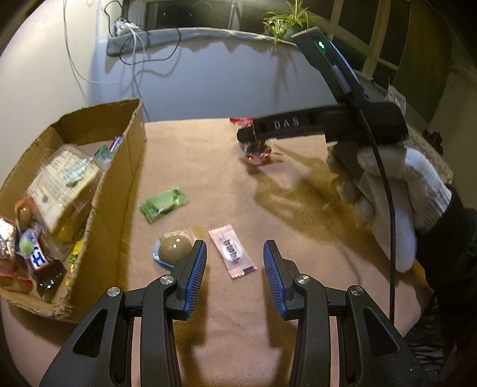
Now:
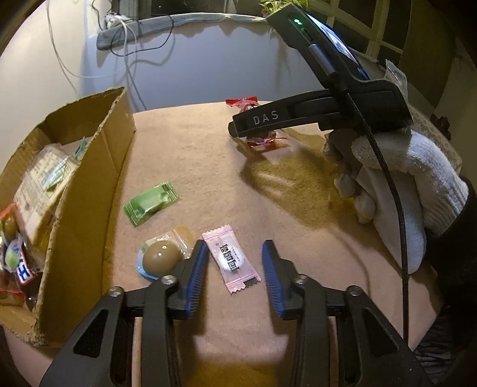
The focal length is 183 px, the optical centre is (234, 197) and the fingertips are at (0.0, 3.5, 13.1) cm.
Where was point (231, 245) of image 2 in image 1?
[233, 240]
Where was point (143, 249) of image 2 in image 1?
[161, 240]
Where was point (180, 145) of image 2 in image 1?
[188, 156]
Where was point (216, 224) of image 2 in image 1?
[220, 223]
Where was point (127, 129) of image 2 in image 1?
[140, 138]
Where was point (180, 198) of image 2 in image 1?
[189, 201]
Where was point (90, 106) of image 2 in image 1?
[106, 113]
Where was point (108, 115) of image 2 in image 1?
[130, 124]
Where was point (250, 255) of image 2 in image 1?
[248, 250]
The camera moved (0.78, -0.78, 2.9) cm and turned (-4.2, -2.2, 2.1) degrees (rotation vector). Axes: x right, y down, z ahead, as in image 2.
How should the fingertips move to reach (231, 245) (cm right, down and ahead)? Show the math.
In image 1: (233, 240)
Lens distortion: small
Without the rotation = (233, 240) rotated by (4.2, 2.2, -2.1) degrees = (241, 226)
Disparity in y = 226 − 245 = -19 px
Pixels from centre = 226 − 197 = 29 px
Depth = (focal length × move down − pixels from centre × move ahead) ÷ disparity = (183 × (-0.78) − 29 × 2.9) ÷ (-19) = (-142.74 − 84.1) ÷ (-19) = -226.84 ÷ (-19) = 11.9 cm
Right of the camera = (x − centre x) × depth ÷ focal length = (231 − 234) × 11.9 ÷ 183 = -0.2 cm
Down from the camera = (y − centre y) × depth ÷ focal length = (245 − 197) × 11.9 ÷ 183 = 3.1 cm
From the fingertips = (right, down, depth) − fingertips = (-0.2, 3.1, 11.9) − (0.0, 3.5, 13.1) = (-0.2, -0.4, -1.2) cm
Between the fingers? yes
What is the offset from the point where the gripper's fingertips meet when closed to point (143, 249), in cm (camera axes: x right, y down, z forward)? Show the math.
In image 1: (161, 240)
Lens distortion: too large to triangulate
Depth by eye ≈ 11.6 cm
Right of the camera ≈ -6.6 cm
Down from the camera ≈ 3.8 cm
From the fingertips = (right, down, depth) − fingertips = (-6.6, 3.8, 11.6) − (0.0, 3.5, 13.1) = (-6.6, 0.3, -1.5) cm
Between the fingers? no
